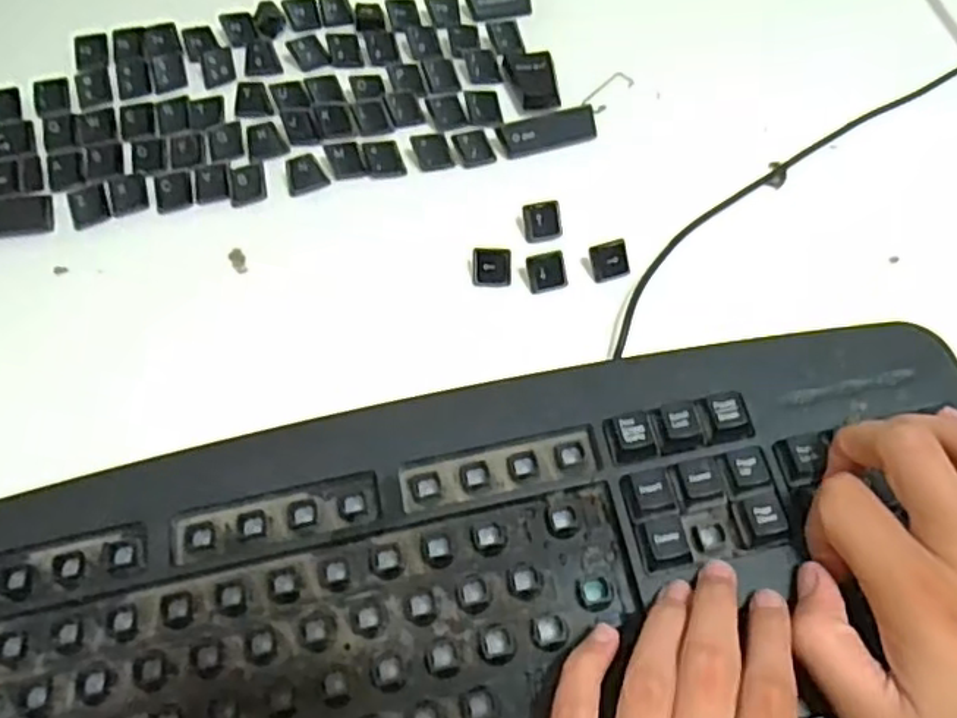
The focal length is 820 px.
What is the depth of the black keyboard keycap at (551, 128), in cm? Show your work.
Edges: (500, 143), (594, 120)
True span ≈ 5.0 cm
Apparent span = √((594 − 500)² + (143 − 120)²) = 97 px
Distance = focal length × true span / apparent span = 820 × 5.0 / 97 = 42.3 cm
